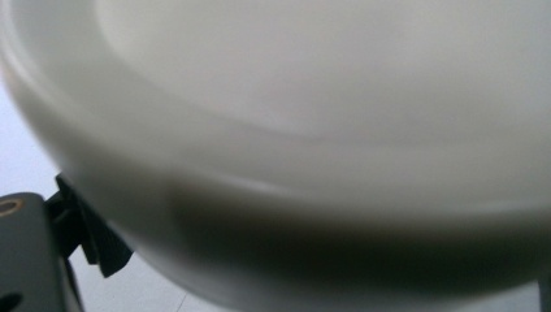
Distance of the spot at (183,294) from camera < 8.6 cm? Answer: no
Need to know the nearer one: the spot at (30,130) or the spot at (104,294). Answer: the spot at (104,294)
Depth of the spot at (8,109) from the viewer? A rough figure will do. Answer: 24 cm
